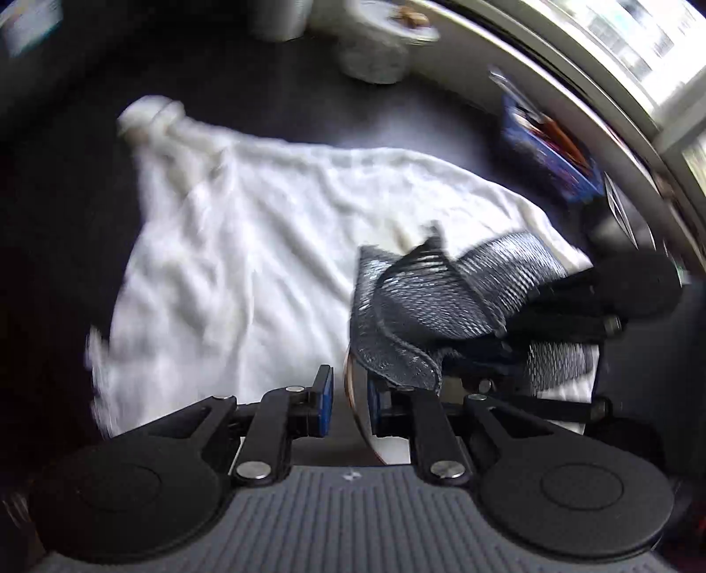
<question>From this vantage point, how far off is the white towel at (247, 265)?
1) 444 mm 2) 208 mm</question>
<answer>2</answer>
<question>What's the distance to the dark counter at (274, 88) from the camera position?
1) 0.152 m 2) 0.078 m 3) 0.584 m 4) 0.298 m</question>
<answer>4</answer>
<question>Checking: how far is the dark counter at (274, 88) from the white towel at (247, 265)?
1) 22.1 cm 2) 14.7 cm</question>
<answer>1</answer>
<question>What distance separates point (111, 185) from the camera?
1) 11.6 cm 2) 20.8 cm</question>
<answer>2</answer>
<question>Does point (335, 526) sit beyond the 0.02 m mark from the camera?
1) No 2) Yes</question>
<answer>2</answer>
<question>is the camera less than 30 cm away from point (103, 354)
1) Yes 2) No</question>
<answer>1</answer>
